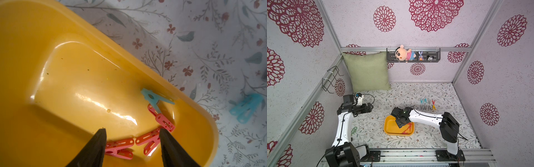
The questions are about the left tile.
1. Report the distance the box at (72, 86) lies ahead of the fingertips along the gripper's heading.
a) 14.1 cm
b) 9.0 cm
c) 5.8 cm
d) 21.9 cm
c)
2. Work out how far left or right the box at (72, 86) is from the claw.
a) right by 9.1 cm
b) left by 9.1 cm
b)
